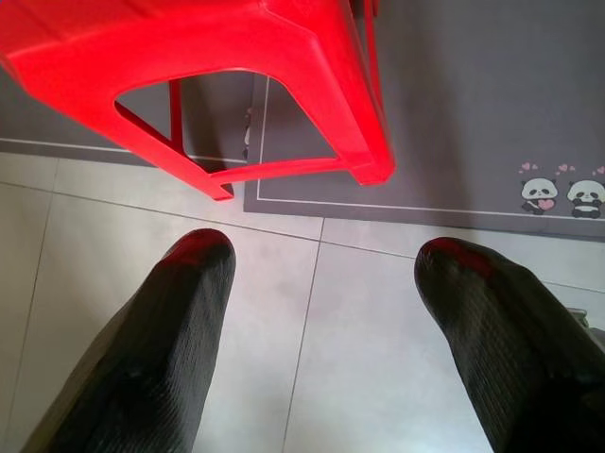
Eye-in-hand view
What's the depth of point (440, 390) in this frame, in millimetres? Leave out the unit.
634

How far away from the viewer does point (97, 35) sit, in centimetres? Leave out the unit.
26.5

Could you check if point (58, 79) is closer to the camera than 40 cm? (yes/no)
Yes

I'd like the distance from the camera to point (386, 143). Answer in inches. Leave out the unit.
20.1

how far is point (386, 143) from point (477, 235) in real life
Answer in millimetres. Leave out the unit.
241

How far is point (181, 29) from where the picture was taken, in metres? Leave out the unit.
0.257

